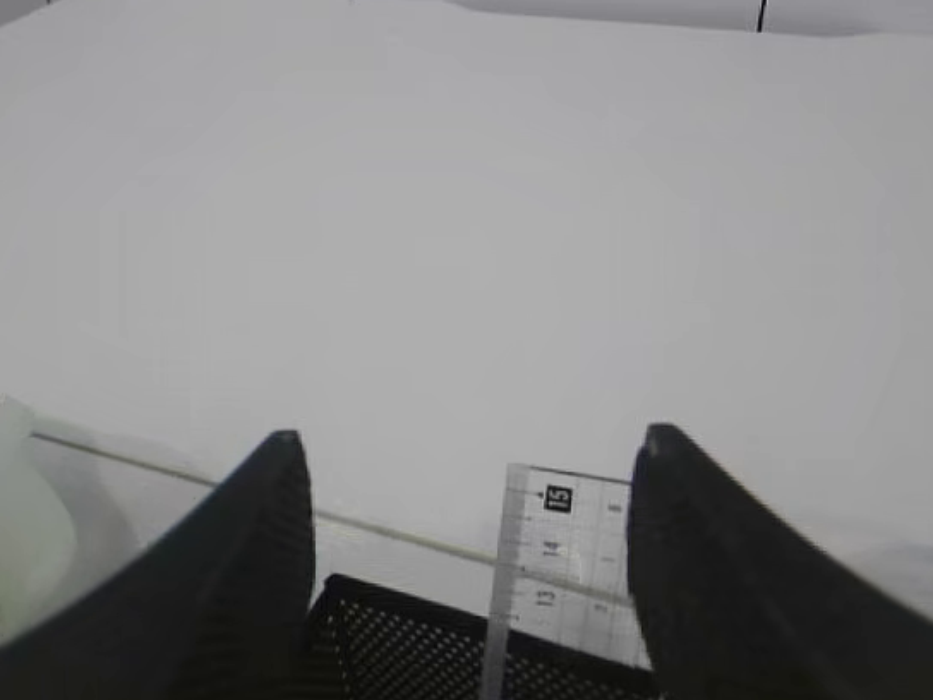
Prompt: Horizontal and vertical move so the jaws point at the ruler seen at column 559, row 565?
Response: 1.8 centimetres to the right; 4.3 centimetres down

Prompt: What's the along-axis gap between the gripper tips and the ruler seen at column 559, row 565?
Response: 2.2 centimetres

